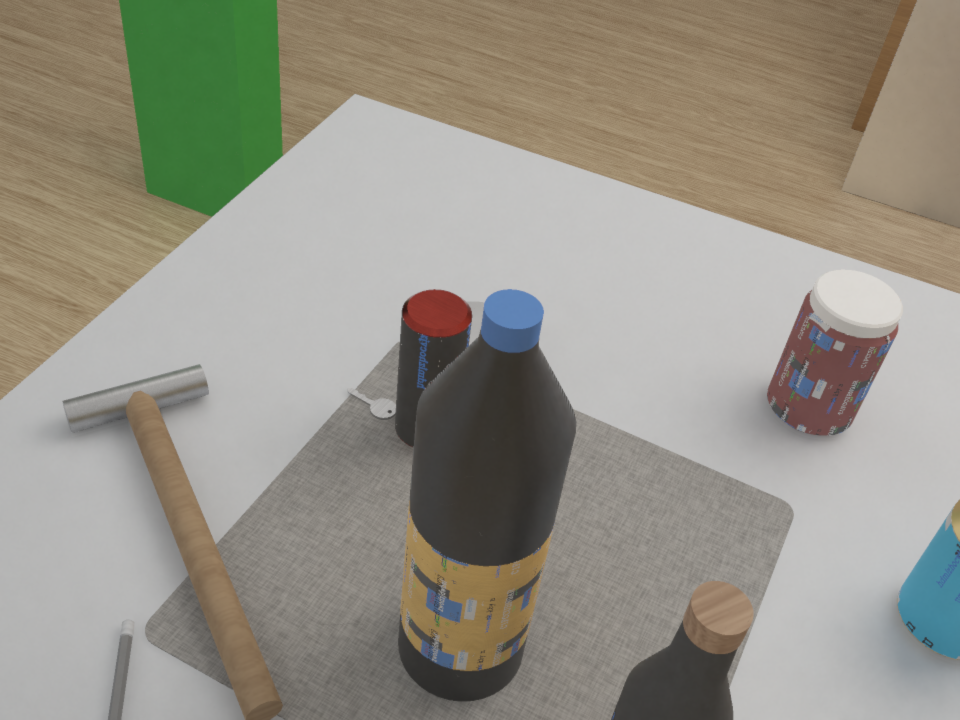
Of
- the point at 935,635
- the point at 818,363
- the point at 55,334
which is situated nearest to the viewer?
the point at 935,635

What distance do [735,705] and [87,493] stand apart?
499mm

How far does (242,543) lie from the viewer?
30.65 inches

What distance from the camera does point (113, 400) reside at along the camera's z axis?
835 mm

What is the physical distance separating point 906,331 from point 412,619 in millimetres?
620

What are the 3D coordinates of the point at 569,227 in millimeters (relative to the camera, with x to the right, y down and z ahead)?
(94, -139, 1106)

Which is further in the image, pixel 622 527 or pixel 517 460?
pixel 622 527

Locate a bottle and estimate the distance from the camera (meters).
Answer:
(483, 504), 0.559 meters

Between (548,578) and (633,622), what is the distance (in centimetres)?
6.9

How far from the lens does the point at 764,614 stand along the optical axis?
78.0cm

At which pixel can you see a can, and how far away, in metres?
[427, 349], 0.779 metres

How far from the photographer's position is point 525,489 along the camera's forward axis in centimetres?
55.5

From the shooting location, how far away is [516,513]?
1.863ft

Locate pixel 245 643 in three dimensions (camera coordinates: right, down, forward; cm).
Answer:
(-15.4, 18.6, 69.2)

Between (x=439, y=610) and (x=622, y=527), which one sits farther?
(x=622, y=527)

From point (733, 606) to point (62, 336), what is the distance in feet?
5.310

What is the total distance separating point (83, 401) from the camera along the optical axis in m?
0.829

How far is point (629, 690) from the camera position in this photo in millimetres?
562

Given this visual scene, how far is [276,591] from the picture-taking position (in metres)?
0.752
